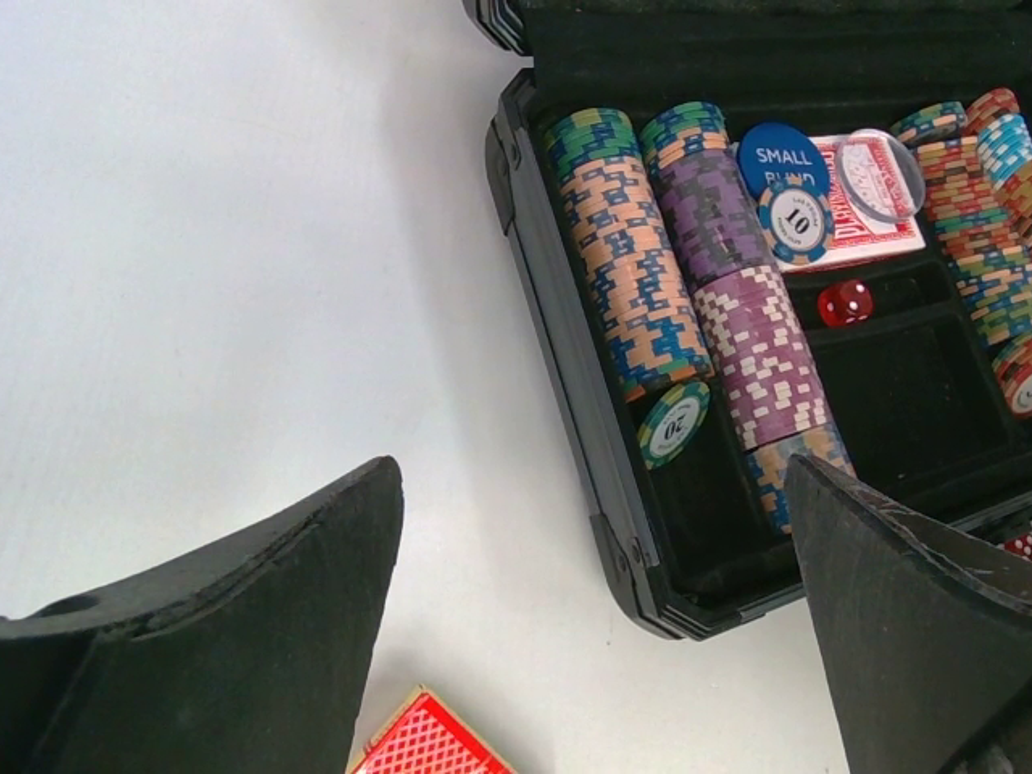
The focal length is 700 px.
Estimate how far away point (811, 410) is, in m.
0.265
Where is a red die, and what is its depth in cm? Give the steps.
Location: (842, 302)
Endpoints: (820, 311), (871, 296)
Apparent size = √((871 - 820)² + (311 - 296)²) = 53 px
Physical size ≈ 2.4 cm
Distance from the camera = focal length × physical size / apparent size = 700 × 2.4 / 53 = 31.7 cm
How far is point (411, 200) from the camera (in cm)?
28.4
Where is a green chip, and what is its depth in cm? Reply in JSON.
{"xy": [676, 418], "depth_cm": 26.5}
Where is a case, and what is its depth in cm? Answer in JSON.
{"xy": [828, 65], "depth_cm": 31.5}
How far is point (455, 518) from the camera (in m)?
0.254
